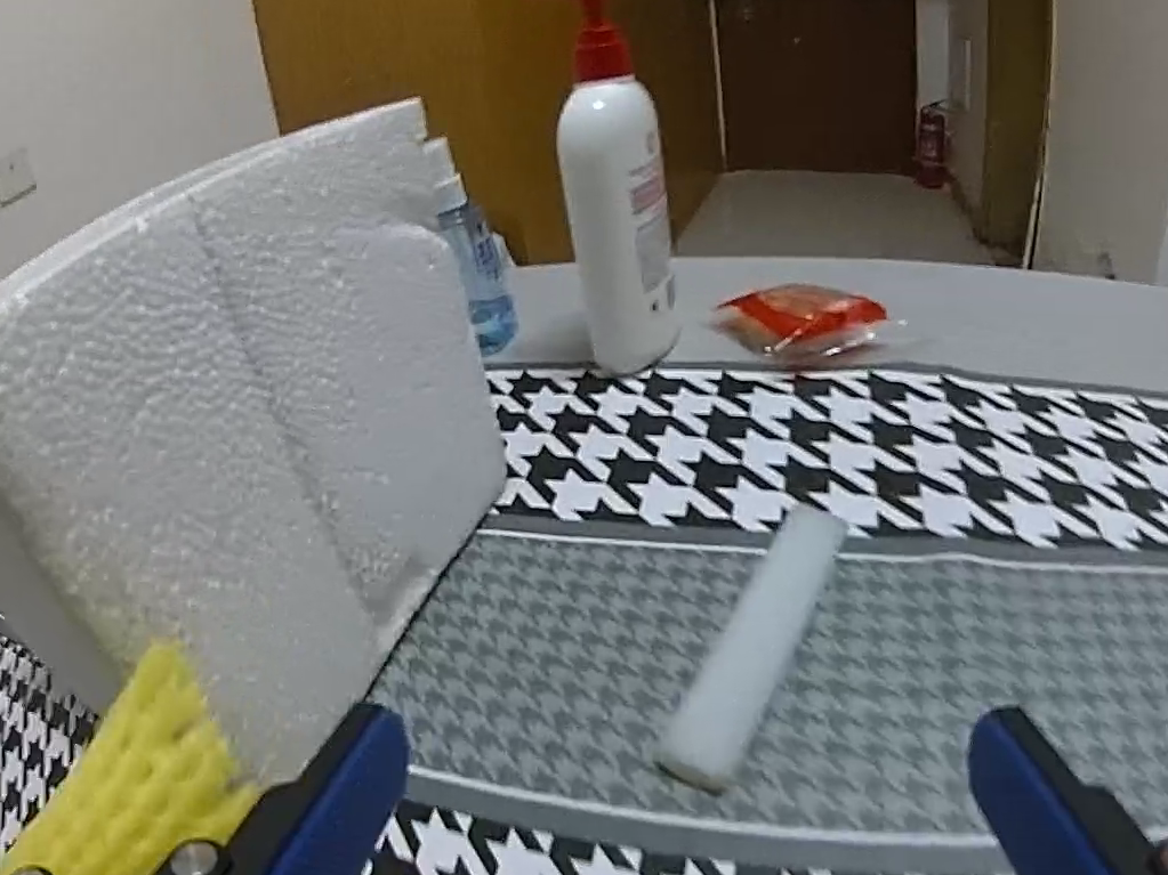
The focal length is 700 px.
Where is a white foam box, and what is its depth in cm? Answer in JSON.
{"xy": [212, 428], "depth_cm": 13.8}
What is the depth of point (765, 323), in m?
0.343
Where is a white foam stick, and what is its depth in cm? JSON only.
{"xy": [714, 726], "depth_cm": 18.2}
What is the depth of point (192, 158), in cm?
103.1
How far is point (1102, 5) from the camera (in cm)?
101.2
